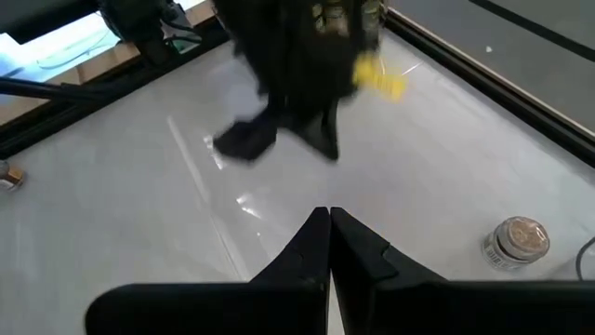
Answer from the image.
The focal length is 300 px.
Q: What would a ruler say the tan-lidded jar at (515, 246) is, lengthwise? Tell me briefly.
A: I make the tan-lidded jar at (515, 246) about 6.3 centimeters.
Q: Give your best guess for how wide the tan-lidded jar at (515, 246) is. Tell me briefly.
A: Roughly 4.1 centimeters.
